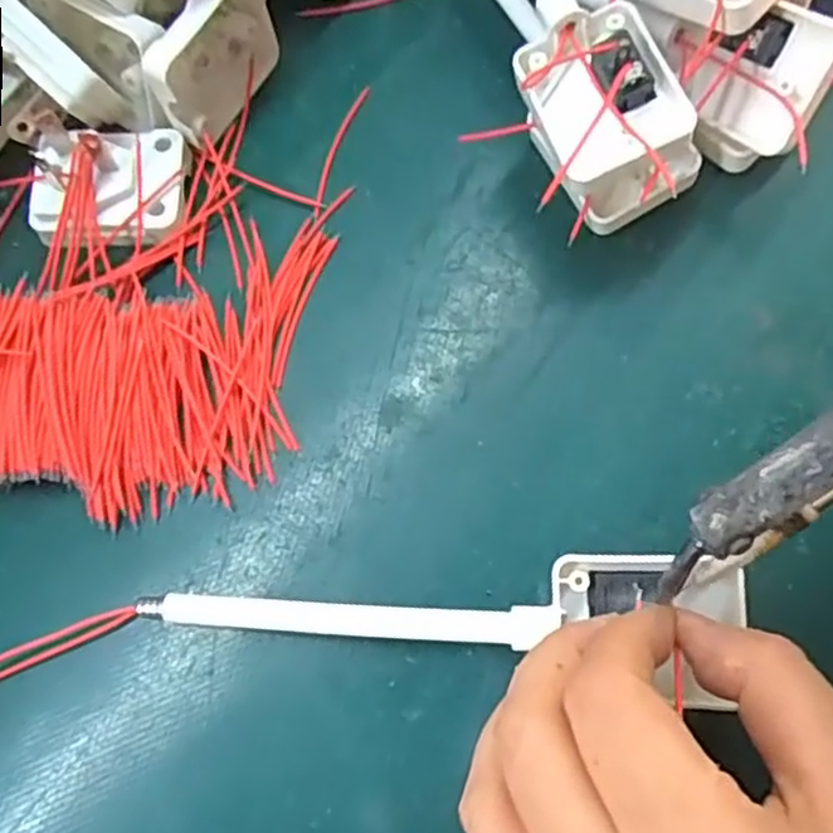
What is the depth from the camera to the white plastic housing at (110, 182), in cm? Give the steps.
Opposite edges: (30, 188), (184, 187)
True span across the view ≈ 4.8 cm
Span in pixels = √((184 − 30)² + (188 − 187)²) = 154 px
Focal length ≈ 810 px
Distance from the camera = focal length × true span / span in pixels = 810 × 4.8 / 154 = 25.2 cm
